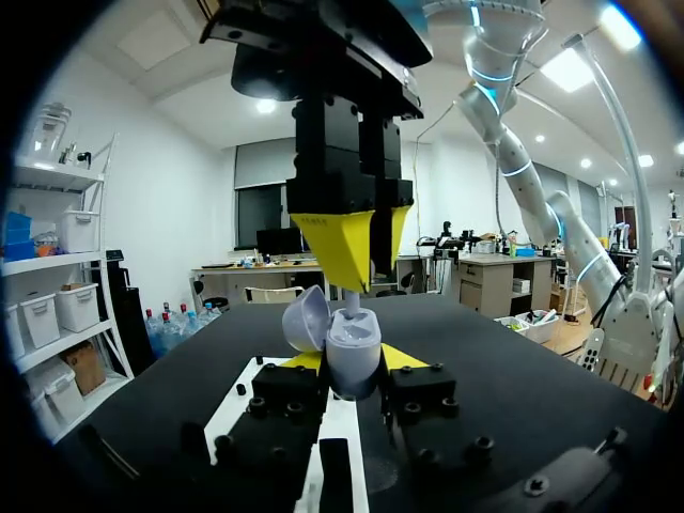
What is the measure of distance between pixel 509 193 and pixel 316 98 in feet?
12.880

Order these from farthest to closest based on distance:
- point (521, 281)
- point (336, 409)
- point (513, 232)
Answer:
1. point (513, 232)
2. point (521, 281)
3. point (336, 409)

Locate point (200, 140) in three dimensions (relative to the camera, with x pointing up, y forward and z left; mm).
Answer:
(1627, 2198, 2051)

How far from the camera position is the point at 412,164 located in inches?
117.11

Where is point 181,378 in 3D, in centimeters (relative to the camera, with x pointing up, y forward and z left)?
(-17.4, 22.5, 25.2)

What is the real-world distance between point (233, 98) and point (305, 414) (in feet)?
8.741

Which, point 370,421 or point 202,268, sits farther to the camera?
point 202,268

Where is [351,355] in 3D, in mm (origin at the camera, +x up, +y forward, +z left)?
(-40, 91, 1)

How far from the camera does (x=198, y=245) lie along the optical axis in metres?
2.390

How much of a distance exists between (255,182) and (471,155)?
10.698 ft

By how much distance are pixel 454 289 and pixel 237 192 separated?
3.206 metres

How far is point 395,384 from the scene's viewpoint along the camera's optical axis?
2.87 inches

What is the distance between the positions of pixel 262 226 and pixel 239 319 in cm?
282.9

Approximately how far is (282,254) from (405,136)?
2.412m

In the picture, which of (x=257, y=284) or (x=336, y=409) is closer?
(x=336, y=409)

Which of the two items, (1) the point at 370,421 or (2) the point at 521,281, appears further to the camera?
(2) the point at 521,281

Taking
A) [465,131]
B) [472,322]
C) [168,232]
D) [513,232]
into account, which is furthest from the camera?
[465,131]

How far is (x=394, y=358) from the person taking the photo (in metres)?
0.096

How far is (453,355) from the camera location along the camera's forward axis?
1.012 ft

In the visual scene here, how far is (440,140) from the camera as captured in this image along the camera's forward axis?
2782 mm

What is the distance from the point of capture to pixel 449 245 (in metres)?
1.942

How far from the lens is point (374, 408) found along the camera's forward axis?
20.8cm

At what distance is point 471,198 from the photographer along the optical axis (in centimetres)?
283.8
